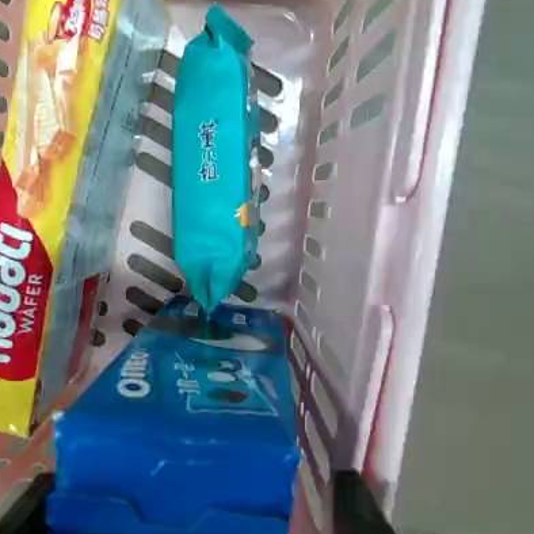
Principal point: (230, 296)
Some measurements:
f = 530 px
Could you estimate how far the slim teal packet is from the gripper's fingertips in each direction? Please give signed x, y, z in centimetres, where the axes are x right, y down, z forward.
(0.2, -13.0, 7.5)

Using the camera axes x right, y down, z forward, what are the x, y, z coordinates of the blue pouch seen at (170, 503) in centimetres?
(-1.4, 4.9, 12.4)

